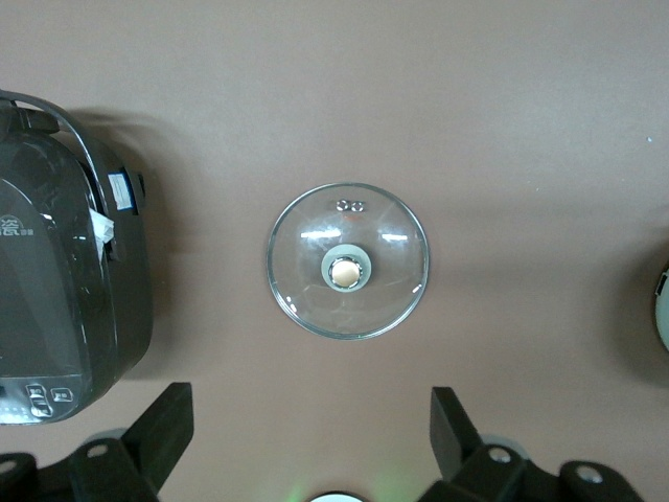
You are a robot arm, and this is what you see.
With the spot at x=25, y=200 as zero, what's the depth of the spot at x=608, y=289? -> 19.3 cm.
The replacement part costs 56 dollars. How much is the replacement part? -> The replacement part costs 56 dollars.
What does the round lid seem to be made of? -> Clear glass
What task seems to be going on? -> Perhaps picking up the lid
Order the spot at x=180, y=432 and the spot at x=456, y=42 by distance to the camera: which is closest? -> The spot at x=180, y=432.
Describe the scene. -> A clear round lid with a pale knob lies on a plain beige surface. A dark, glossy appliance with a handle and buttons is partly visible on the left, and a pale green object is cut off at the right edge. Black gripper fingers reach in from the bottom.
